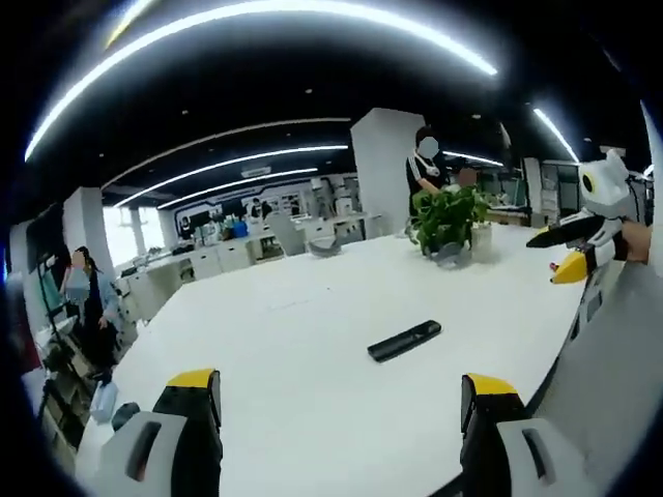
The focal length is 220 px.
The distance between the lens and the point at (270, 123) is 2.92 m.
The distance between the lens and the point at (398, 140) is 2.82 m.
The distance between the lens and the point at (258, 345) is 0.43 m.
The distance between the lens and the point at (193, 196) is 4.50 m.
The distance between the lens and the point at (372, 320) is 0.47 m.
